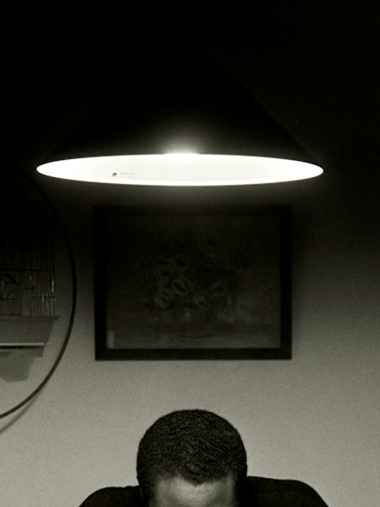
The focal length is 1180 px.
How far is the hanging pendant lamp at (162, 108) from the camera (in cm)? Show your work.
Edge pixels: (36, 167), (322, 167)
Actual span ≈ 39.2 cm
Span in pixels = 322 − 36 = 286 px
Distance = focal length × actual span / span in pixels = 1180 × 39.2 / 286 = 161.7 cm
